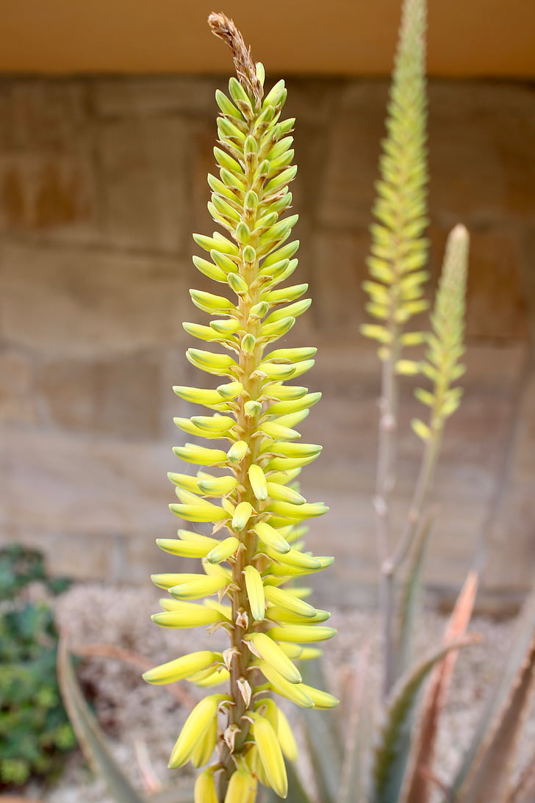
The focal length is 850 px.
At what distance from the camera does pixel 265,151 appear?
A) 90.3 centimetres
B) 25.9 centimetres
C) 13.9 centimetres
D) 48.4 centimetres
B)
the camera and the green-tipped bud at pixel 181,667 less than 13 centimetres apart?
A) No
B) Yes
A)
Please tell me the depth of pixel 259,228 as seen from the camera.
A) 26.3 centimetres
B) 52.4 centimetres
A)
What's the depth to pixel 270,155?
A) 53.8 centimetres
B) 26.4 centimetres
B)
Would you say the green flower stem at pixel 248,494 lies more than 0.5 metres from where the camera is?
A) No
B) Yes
A)
